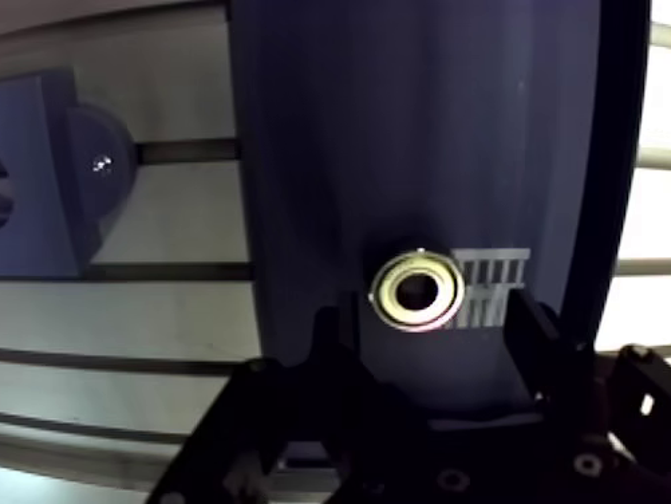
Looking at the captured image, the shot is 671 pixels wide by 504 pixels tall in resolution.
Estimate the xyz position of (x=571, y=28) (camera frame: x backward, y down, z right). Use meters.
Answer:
(-0.149, -0.076, 0.080)

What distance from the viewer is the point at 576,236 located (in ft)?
0.603

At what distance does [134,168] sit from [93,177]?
0.016m

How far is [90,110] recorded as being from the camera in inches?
6.53

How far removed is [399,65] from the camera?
0.159 metres

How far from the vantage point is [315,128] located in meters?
0.169

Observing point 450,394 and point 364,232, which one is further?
point 450,394

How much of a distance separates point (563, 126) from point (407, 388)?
126 mm

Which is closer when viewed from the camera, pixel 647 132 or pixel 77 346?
pixel 647 132

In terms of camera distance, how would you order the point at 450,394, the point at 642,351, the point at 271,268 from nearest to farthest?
the point at 642,351 < the point at 271,268 < the point at 450,394

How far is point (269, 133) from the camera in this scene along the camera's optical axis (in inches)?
6.67

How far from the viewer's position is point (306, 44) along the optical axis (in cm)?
15.6

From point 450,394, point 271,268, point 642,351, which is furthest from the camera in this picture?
point 450,394

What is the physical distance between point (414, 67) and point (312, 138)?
1.63 inches

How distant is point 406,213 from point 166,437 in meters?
0.173

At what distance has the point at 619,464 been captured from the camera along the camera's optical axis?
0.261ft

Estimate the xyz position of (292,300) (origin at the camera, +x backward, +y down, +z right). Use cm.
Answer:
(-19.9, 1.9, -1.7)

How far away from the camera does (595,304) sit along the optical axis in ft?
0.579

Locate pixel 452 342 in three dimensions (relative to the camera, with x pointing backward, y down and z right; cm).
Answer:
(-20.7, 3.7, 4.8)

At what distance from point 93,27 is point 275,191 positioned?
0.306 feet

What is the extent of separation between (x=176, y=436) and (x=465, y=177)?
19.3cm

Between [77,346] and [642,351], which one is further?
[77,346]

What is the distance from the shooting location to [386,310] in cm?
19.1
